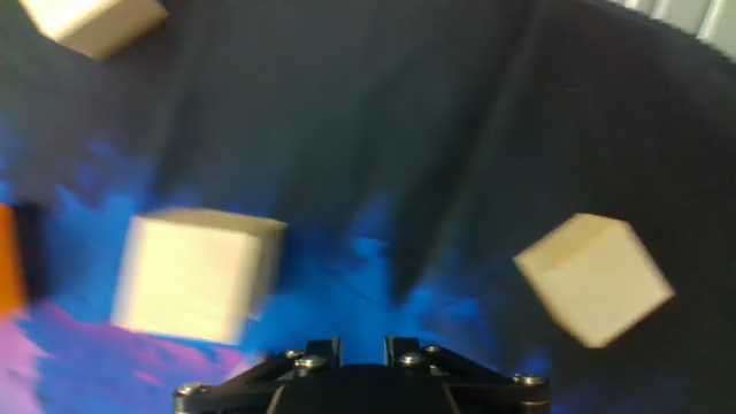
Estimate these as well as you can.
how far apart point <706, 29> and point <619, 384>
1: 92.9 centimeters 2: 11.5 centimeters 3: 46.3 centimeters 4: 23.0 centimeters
4
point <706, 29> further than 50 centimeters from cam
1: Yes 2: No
2
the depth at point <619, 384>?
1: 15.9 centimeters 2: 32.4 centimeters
2
